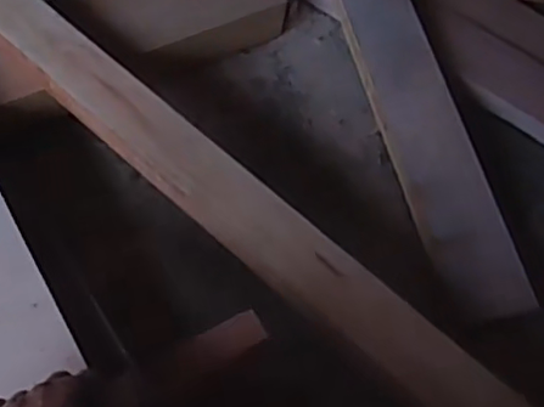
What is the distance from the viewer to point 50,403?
1.589ft

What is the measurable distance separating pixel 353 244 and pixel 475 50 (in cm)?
32.4

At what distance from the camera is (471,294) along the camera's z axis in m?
0.75

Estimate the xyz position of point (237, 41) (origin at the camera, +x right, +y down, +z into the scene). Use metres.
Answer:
(-0.041, -0.192, 0.864)

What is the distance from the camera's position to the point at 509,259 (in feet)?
2.47

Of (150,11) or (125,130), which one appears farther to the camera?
(150,11)

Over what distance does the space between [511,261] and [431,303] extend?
0.09m

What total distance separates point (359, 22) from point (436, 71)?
0.338ft

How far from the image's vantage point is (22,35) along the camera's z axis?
0.75 metres

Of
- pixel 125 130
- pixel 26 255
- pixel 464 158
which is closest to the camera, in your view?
pixel 26 255

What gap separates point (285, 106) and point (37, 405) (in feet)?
1.62

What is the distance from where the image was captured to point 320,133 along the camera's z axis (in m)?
0.85

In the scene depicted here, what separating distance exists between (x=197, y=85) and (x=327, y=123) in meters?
0.16

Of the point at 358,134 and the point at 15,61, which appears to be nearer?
the point at 15,61

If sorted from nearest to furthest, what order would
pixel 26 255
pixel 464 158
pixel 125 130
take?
pixel 26 255, pixel 125 130, pixel 464 158

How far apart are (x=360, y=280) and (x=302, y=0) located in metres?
0.42

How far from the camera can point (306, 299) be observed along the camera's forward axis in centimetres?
67.7

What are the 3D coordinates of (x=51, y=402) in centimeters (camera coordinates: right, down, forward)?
(-14.8, 13.4, 48.6)

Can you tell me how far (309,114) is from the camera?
2.846 ft

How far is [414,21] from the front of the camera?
2.764 ft

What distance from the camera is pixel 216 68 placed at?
0.89 meters

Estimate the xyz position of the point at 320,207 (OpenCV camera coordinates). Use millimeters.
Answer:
(52, 4, 804)

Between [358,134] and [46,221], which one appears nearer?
[46,221]
